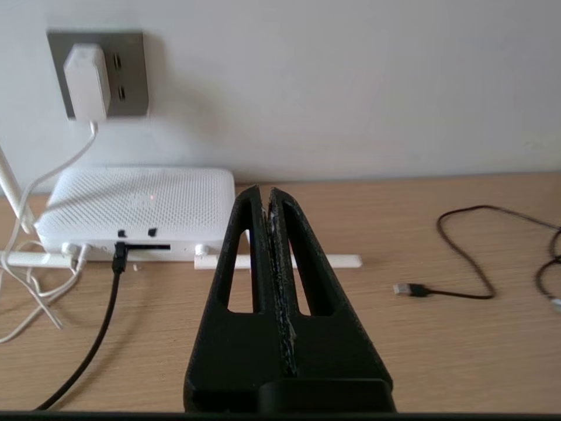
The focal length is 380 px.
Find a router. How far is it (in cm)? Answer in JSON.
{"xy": [138, 204], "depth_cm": 41.2}
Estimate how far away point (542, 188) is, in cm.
55.4
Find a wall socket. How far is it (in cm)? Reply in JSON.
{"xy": [129, 73], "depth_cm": 38.7}
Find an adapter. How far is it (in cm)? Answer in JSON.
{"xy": [86, 82], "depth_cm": 33.9}
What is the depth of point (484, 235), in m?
0.477
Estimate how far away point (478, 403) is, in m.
0.315
